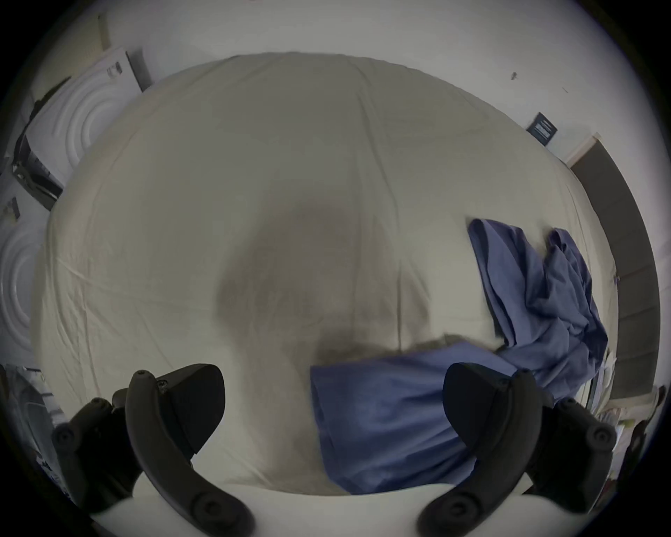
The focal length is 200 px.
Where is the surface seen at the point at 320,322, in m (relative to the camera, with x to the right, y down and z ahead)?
(-0.010, 0.036, 0.130)

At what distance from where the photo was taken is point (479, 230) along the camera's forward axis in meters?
0.169

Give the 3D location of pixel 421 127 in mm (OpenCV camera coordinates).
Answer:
(118, -195, 210)

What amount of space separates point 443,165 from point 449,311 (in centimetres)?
16.6

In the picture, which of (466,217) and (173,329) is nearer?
(173,329)

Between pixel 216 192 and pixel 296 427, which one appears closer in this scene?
pixel 296 427

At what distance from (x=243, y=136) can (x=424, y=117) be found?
253 millimetres

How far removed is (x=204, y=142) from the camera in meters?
0.161

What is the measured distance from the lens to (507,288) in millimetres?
155

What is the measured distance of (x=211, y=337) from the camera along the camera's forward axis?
0.117 metres

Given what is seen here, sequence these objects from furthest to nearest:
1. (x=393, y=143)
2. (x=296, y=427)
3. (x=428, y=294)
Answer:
(x=393, y=143) > (x=428, y=294) > (x=296, y=427)

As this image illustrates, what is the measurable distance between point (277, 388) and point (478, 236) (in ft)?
0.735

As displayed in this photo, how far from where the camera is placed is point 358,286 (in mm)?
140

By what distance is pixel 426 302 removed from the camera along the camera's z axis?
143 millimetres

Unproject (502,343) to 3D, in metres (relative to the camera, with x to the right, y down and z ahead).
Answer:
(0.167, 0.074, 0.143)

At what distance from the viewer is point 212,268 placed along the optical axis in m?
0.129

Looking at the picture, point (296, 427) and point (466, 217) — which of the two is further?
point (466, 217)

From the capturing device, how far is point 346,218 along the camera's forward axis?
153mm

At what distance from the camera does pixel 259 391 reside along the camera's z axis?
0.112 metres

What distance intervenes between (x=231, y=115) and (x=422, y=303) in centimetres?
29.8

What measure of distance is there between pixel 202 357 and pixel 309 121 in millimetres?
249

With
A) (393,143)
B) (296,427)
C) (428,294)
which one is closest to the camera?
(296,427)

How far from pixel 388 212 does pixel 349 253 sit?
0.171 feet
